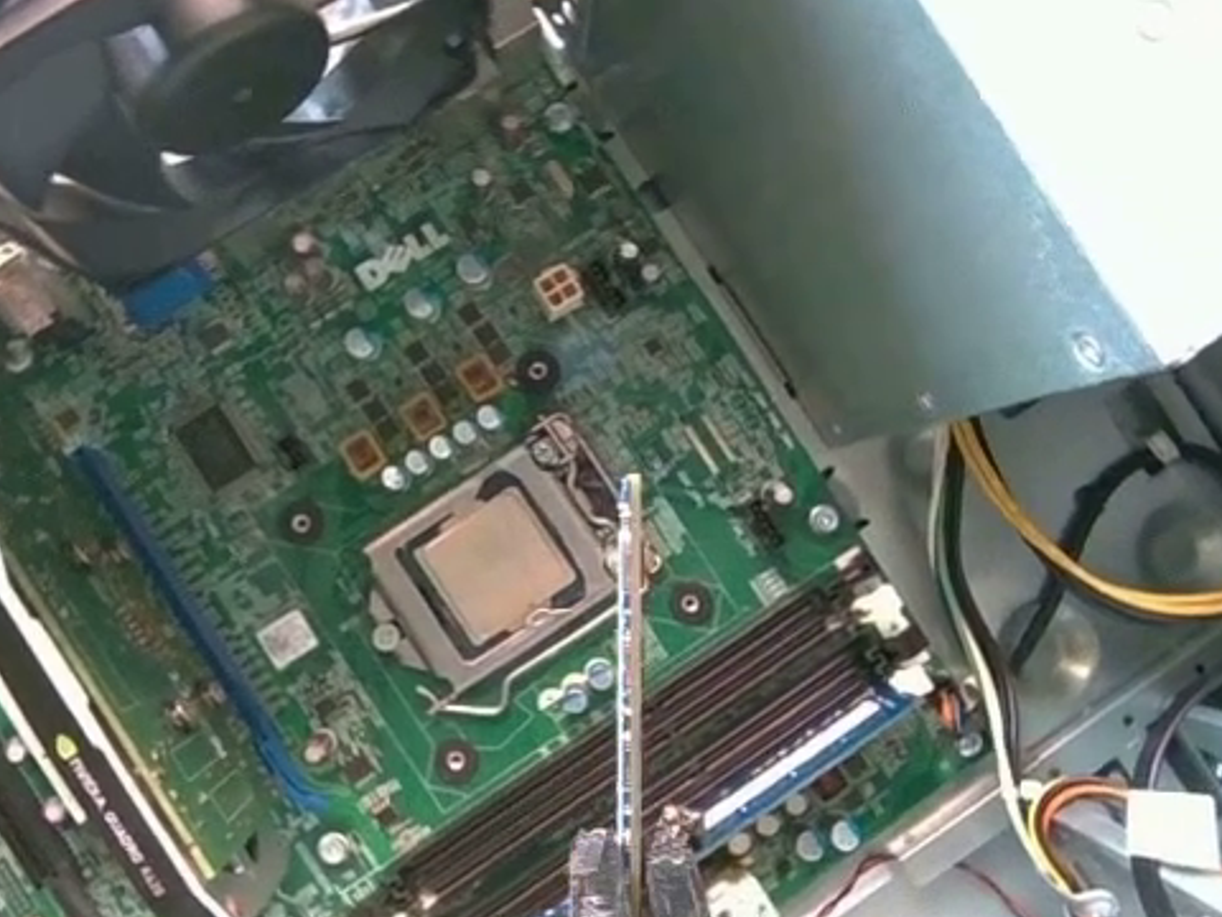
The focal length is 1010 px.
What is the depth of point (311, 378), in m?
0.271
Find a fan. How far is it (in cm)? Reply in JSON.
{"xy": [184, 70], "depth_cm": 16.1}
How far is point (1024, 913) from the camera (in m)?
0.286
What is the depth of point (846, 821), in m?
0.266
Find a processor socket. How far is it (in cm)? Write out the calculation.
Position in the image: (490, 579)
Edges: (406, 636), (595, 505)
Size in pixels = sqrt((595 - 406)^2 + (636 - 505)^2) = 230 px
Physical size ≈ 6.0 cm
Distance = focal length * physical size / size in pixels = 1010 * 6.0 / 230 = 26.3 cm
